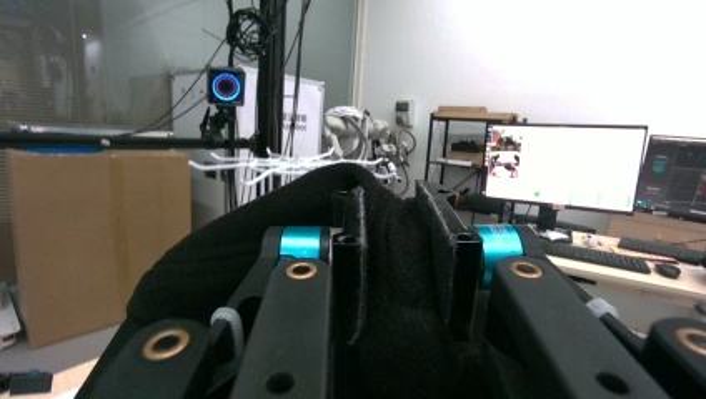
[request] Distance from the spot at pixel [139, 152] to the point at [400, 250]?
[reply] 2.13 m
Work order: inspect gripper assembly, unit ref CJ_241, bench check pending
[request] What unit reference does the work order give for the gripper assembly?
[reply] CJ_241
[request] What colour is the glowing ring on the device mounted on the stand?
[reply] Blue
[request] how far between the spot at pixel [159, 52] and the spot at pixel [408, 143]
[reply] 2.23 m
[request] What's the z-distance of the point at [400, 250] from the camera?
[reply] 0.10 m
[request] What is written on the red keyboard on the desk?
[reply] The keyboard is black, not red, and no writing on it is readable.
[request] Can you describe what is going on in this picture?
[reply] A black gripper is in the foreground with dark fabric between and behind its jaws. The room behind it looks like a lab or workshop, with a large box and a camera-like device with a glowing ring on the left. On the right are a shelf and a desk with monitors.
